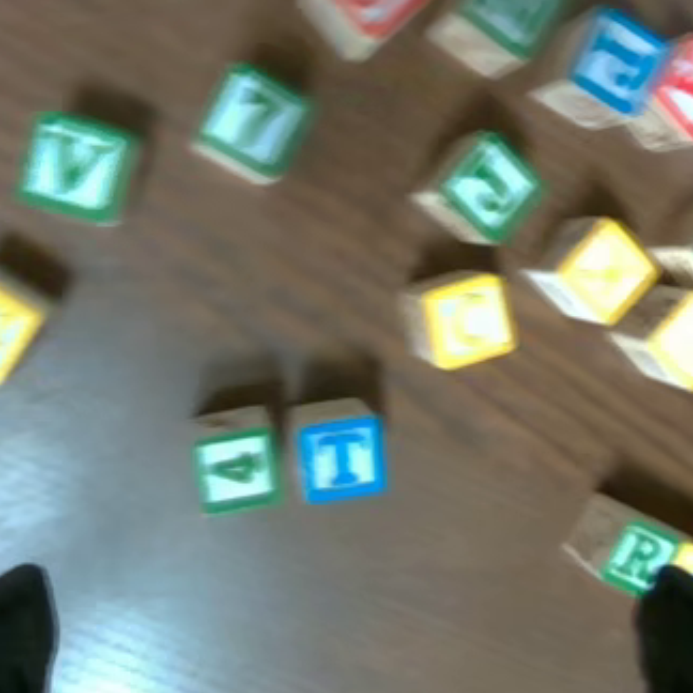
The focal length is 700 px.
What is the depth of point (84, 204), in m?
0.229
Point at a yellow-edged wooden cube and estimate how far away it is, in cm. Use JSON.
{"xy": [674, 336], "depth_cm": 27.7}
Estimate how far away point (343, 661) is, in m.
0.310
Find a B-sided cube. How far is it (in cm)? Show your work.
Pixel: (595, 274)
Opposite edges: (558, 307), (630, 234)
Size in pixels = √((630 - 558)² + (307 - 234)²) = 103 px
Actual size ≈ 3.9 cm
Distance from the camera = focal length × actual size / size in pixels = 700 × 3.9 / 103 = 26.5 cm
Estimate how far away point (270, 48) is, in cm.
25.9
